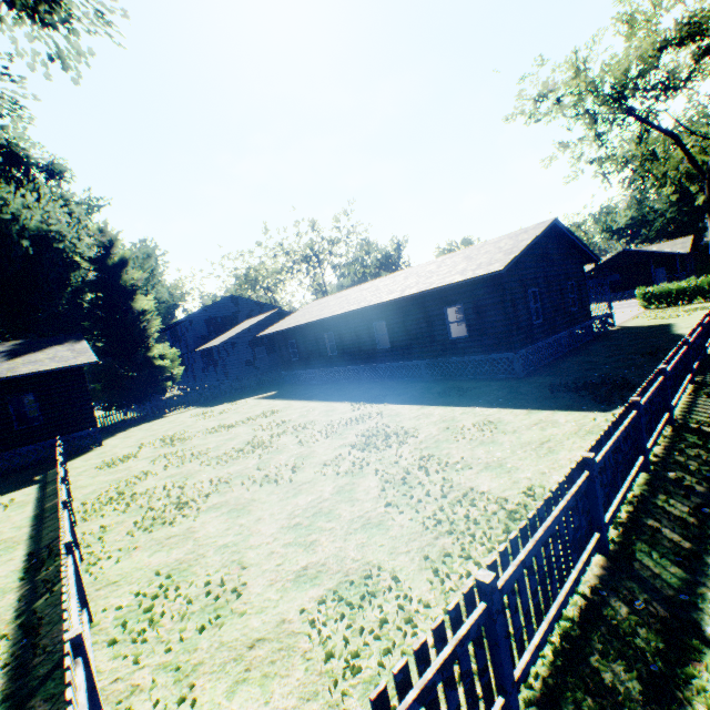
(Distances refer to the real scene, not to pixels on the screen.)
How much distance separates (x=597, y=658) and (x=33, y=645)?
22.9 ft

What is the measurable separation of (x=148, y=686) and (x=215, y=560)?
2.16 metres

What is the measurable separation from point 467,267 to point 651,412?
419 inches

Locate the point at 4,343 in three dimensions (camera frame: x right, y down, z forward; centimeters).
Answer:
(-2012, -67, 2041)

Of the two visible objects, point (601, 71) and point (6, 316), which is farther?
point (6, 316)

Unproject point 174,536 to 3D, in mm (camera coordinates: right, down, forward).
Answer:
(-3676, 3698, 7238)

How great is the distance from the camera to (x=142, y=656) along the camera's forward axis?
14.2 feet

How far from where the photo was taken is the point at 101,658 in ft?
14.6

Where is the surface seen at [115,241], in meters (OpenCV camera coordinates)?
(-19.07, -9.07, 28.31)

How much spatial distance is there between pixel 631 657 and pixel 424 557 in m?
2.37

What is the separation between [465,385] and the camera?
51.3 ft

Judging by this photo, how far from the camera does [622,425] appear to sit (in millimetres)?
5473

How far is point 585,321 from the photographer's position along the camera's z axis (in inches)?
812

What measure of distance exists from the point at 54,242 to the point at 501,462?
114ft

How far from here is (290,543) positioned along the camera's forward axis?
614 cm

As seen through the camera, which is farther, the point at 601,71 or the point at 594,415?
the point at 601,71

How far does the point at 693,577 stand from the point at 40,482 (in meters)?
19.2

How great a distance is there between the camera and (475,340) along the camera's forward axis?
637 inches

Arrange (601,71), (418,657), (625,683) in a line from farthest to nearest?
(601,71) > (625,683) > (418,657)

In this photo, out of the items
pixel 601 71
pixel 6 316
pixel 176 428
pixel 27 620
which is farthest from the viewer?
pixel 6 316

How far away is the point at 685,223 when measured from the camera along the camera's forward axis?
62500 mm

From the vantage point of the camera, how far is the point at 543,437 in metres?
8.37

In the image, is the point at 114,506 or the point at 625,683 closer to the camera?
the point at 625,683
